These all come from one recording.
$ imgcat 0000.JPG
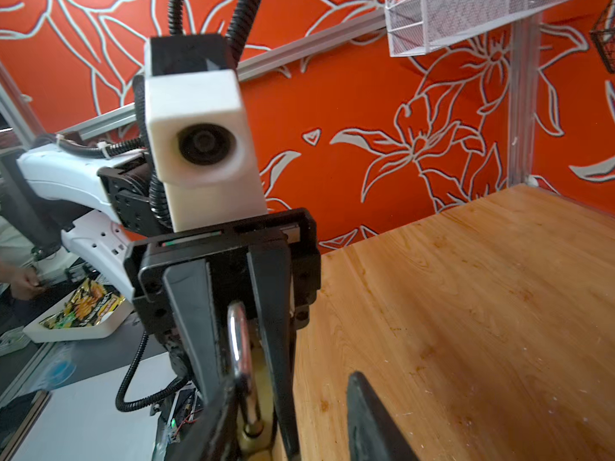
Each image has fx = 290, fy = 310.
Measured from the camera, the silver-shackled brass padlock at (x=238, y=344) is one hundred two millimetres away.
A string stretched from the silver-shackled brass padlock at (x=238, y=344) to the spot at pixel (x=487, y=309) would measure four hundred eighty-six millimetres.
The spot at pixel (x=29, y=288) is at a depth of one thousand forty-seven millimetres.
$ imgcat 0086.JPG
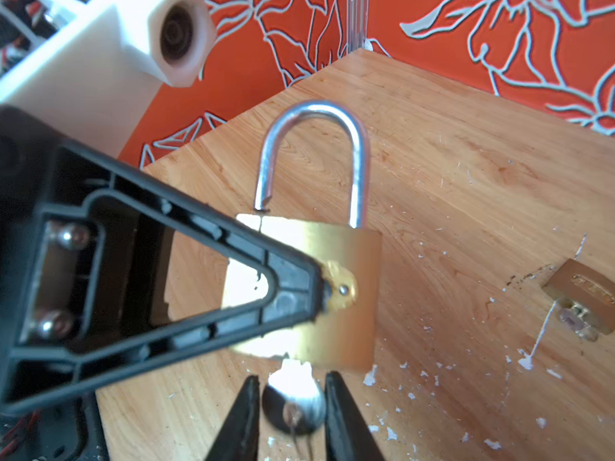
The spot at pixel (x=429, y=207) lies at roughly three hundred ninety-two millimetres from the camera.
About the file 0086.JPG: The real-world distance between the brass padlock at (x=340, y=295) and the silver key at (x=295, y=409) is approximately thirty-five millimetres.
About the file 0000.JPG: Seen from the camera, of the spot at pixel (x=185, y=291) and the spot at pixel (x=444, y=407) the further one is the spot at pixel (x=444, y=407).
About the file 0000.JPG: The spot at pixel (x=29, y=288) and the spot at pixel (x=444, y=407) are one thousand four hundred three millimetres apart.
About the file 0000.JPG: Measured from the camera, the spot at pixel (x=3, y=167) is three hundred eighteen millimetres away.
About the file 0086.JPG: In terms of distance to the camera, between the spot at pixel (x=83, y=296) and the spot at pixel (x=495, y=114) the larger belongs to the spot at pixel (x=495, y=114).
